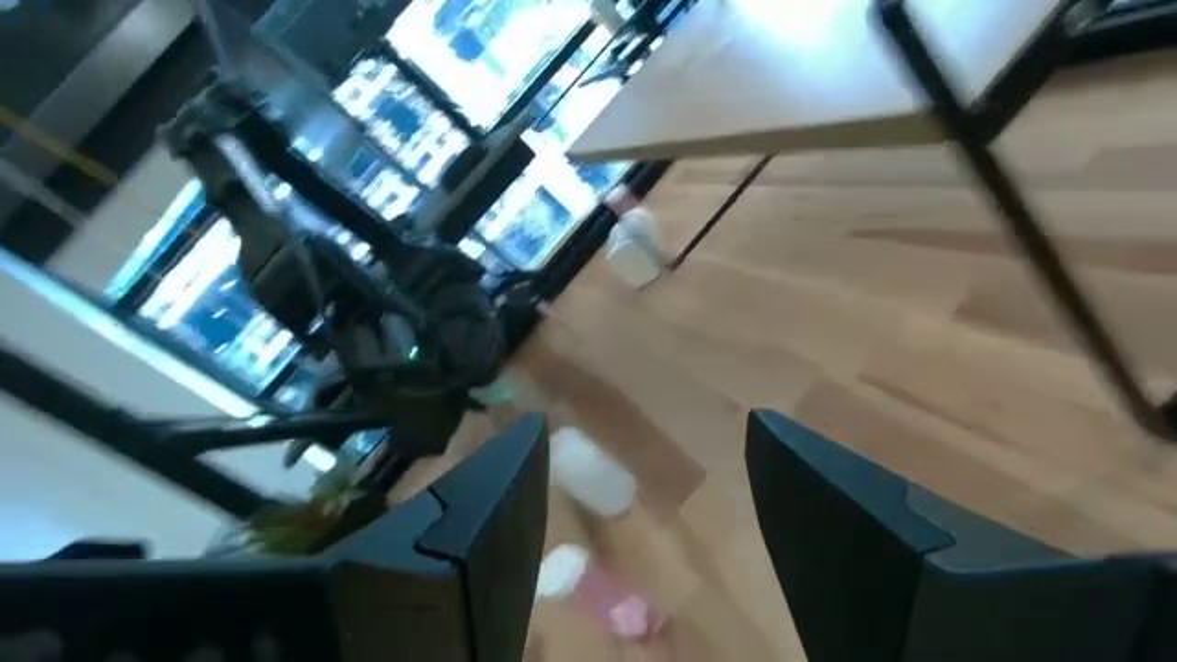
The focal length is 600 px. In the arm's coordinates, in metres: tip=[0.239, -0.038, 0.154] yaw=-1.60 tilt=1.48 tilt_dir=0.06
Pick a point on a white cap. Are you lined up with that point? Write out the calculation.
White cap: at (565, 561)
Spot straight below the gripper: below the image
Error right in the image ≈ -0.137 m
Error up in the image ≈ 0.115 m
Image right, in the arm's axes = (cos(yaw), sin(yaw)) = (cos(-1.60), sin(-1.60)) = (-0.029, -1.000)
Image up, in the arm's axes = (-sin(yaw), cos(yaw)) = (1.000, -0.029)
Move = error right × image right + error up × image up = -0.137 × (-0.029, -1.000) + 0.115 × (1.000, -0.029) = (0.119, 0.134) m
Target = tip + move = (0.239, -0.038) + (0.119, 0.134) = (0.358, 0.096) m
Length of the move = √(0.119² + 0.134²) = 0.179 m
Lined up (within 0.02 m)? 0.179 ≥ 0.02, so no
